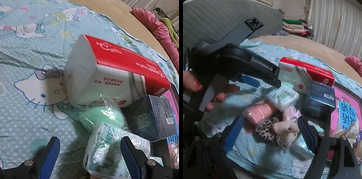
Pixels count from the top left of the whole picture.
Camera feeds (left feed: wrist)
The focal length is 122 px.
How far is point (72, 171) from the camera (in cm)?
13.4
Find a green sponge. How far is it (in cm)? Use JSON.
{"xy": [102, 117], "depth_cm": 15.0}
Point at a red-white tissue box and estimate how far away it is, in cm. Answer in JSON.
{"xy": [116, 74], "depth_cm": 12.8}
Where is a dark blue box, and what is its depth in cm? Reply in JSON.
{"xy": [154, 119], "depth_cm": 16.1}
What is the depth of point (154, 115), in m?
0.162
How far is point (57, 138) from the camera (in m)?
0.113
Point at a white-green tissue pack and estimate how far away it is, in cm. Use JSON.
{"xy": [108, 153], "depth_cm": 11.3}
